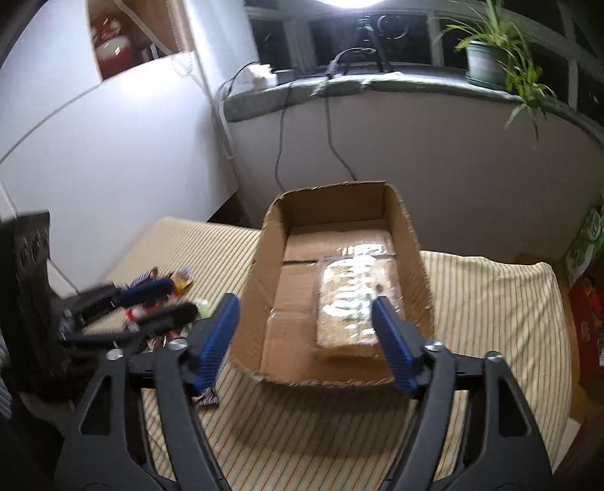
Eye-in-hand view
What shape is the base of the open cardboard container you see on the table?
Rectangular
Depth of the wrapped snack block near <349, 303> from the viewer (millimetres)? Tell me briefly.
The wrapped snack block near <349, 303> sits about 212 mm away.
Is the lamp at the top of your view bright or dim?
It is glowing so brightly that it looks washed out white.
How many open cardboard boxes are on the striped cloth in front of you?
One
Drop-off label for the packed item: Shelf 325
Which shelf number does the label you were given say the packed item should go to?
Shelf 325
